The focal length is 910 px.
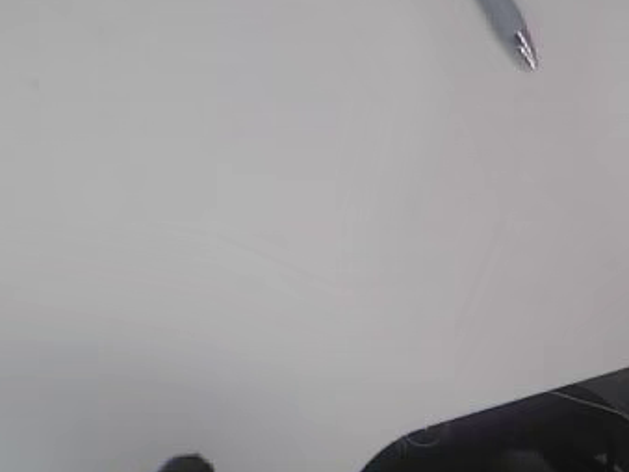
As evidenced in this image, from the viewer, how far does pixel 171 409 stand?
343mm

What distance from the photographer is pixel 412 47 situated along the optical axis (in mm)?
373

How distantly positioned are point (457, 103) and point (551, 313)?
95mm

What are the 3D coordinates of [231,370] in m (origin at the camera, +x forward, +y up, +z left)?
(0.348, -0.052, 0.032)

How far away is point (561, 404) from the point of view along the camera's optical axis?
98.4cm

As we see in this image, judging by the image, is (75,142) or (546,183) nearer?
(75,142)

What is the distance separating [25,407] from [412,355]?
148 millimetres

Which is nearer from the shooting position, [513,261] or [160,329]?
[160,329]

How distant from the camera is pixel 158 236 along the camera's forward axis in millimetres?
347

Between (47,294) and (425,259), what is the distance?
146mm

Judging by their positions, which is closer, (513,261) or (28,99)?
(28,99)

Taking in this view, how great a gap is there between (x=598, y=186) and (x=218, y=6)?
172mm

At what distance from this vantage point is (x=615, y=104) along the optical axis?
38.8cm

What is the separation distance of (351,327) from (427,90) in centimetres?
10.1

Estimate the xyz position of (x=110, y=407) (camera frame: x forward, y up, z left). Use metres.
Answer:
(0.338, -0.064, 0.076)

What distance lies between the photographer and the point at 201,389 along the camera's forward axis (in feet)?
1.133

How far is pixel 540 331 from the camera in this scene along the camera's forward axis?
37.4 cm

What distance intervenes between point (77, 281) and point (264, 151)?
0.283 ft

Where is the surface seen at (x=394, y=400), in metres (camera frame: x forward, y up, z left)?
(0.360, -0.065, -0.032)

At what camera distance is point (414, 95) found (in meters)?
0.371

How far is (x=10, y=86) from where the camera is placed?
0.341 m
